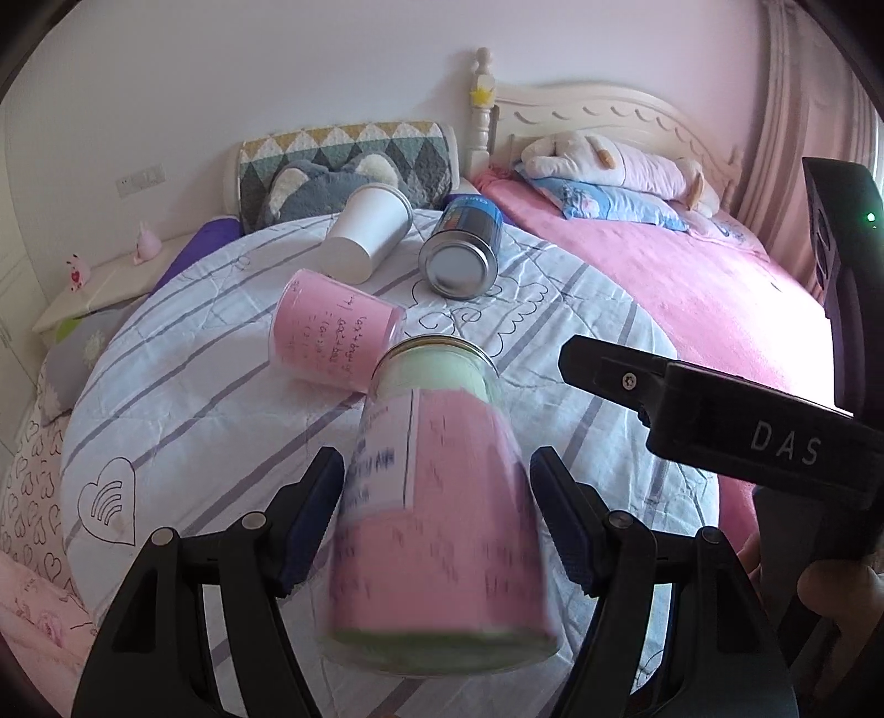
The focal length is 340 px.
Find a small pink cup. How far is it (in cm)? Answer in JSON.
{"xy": [332, 332], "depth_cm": 17.4}
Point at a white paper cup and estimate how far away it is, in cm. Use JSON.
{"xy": [375, 217], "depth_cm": 28.8}
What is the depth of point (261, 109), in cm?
79.9
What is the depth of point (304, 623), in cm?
10.7
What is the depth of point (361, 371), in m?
0.18
